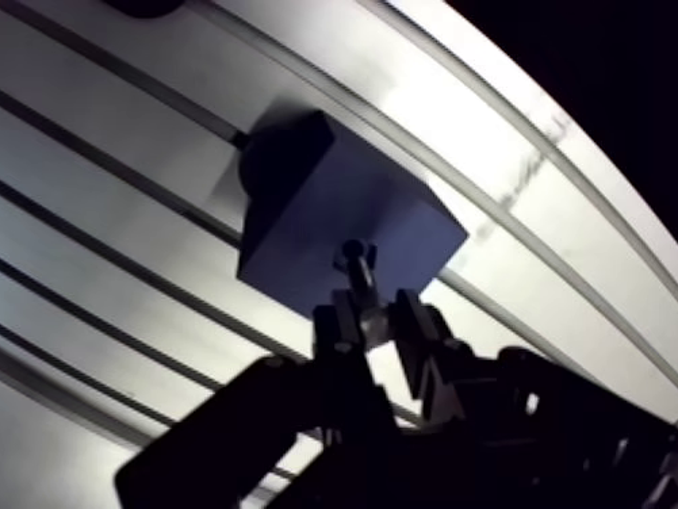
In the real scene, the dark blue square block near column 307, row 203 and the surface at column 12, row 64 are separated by 185 millimeters, point to point.
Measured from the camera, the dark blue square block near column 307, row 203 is 210 millimeters away.
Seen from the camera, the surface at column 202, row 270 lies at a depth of 296 millimeters.
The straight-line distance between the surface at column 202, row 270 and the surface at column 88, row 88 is 123 millimeters.
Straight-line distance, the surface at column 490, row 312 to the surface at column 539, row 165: 103 millimeters.
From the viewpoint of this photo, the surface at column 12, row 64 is 229 millimeters away.
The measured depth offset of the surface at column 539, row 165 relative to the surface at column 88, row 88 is 47 millimeters.
